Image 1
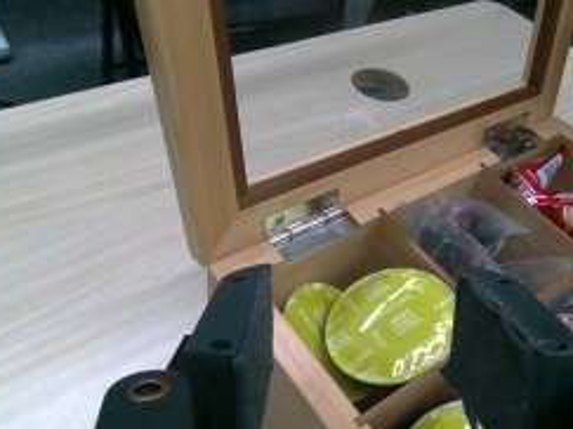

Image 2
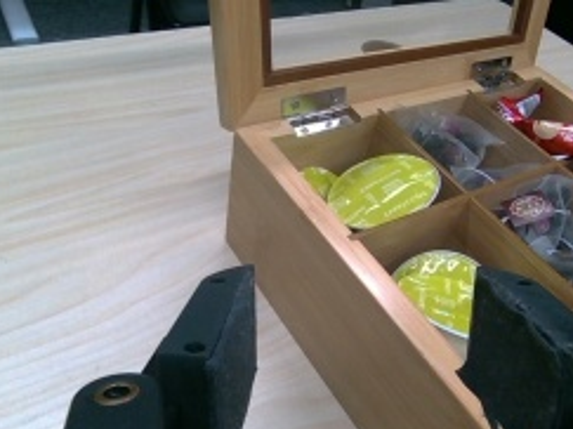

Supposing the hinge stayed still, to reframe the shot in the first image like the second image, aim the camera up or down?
Down

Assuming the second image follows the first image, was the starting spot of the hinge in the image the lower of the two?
Yes

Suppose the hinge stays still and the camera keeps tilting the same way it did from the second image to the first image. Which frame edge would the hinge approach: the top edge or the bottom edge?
The bottom edge

